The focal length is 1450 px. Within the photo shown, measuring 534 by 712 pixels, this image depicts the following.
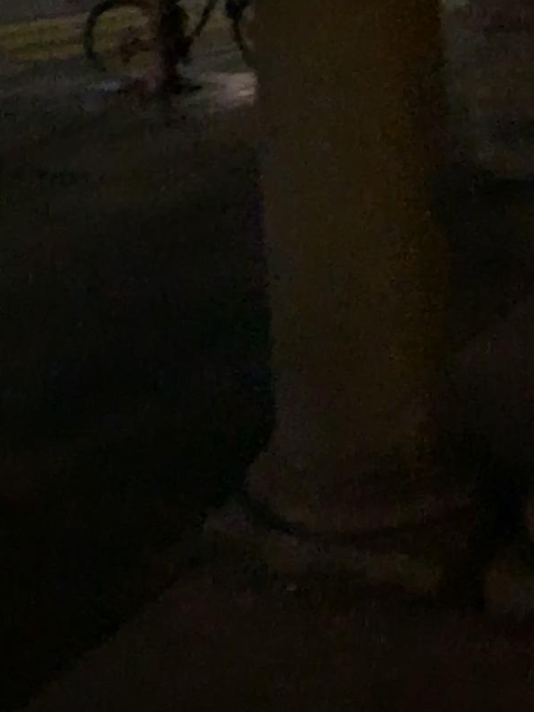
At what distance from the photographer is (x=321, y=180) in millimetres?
3006

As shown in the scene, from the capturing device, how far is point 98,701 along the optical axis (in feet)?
9.36

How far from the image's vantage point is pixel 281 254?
3.13 m

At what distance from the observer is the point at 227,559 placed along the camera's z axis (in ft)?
10.8

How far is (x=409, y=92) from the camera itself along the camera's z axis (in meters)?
2.89

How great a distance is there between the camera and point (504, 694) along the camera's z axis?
273 cm
